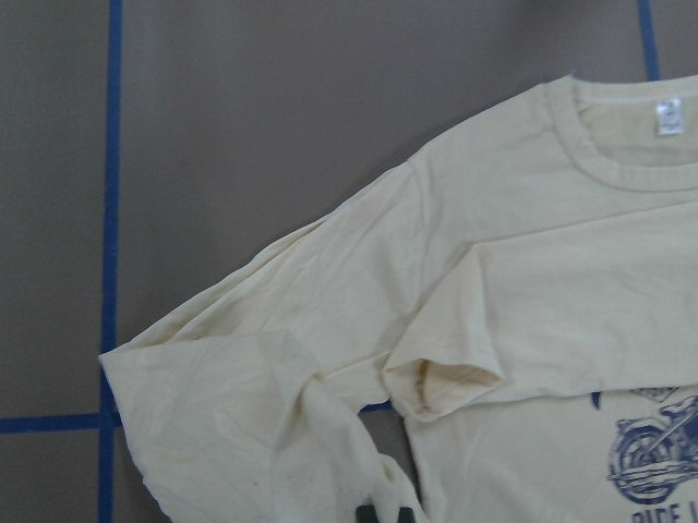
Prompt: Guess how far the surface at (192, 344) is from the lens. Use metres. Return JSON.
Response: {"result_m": 0.297}

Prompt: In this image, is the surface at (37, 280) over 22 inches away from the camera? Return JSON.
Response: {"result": false}

